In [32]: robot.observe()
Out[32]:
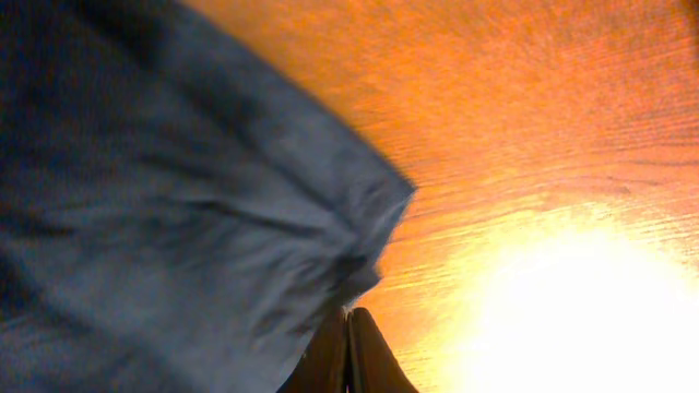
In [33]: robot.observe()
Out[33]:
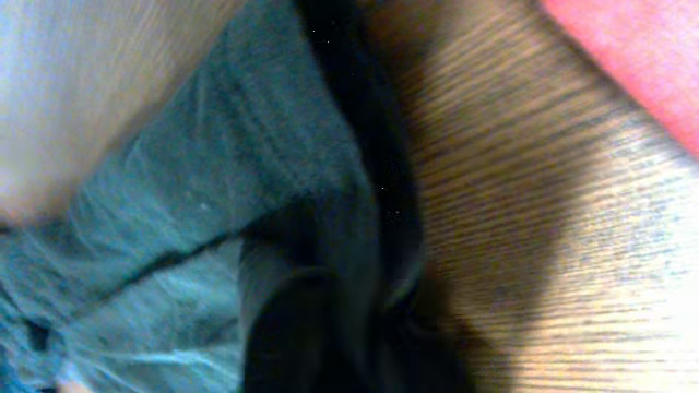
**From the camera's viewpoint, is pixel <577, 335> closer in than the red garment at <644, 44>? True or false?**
false

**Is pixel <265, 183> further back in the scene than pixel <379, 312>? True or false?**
true

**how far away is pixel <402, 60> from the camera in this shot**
Depth: 8.2 cm.

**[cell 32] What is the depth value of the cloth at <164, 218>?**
Approximately 22.1 cm.

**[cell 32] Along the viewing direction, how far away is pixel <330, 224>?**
Maybe 20.8 cm.

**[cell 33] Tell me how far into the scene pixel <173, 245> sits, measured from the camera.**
Roughly 15.3 cm.

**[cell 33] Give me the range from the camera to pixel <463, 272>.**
That's 9.3 cm.

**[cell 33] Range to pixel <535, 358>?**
Somewhere near 9.0 cm.

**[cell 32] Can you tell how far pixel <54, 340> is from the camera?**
About 23.0 cm from the camera.

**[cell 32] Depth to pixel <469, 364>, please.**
Its depth is about 20.3 cm.

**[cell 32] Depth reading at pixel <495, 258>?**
Pixel <495, 258> sits about 19.9 cm away.

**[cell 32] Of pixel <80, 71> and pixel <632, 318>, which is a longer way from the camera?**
My answer is pixel <80, 71>.

